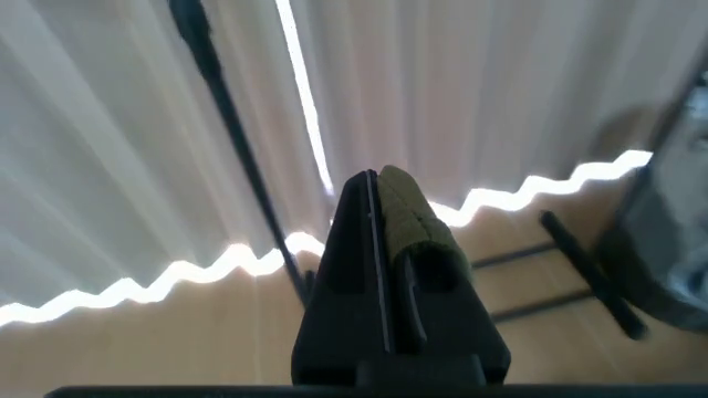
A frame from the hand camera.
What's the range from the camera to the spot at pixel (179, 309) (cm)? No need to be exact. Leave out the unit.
104

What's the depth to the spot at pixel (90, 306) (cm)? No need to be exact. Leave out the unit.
109

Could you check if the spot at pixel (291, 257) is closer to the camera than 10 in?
No.

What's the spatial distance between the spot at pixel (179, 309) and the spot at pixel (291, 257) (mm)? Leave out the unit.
555

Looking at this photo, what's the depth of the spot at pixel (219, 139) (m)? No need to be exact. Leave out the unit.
0.81

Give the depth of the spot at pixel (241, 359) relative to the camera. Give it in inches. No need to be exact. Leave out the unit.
36

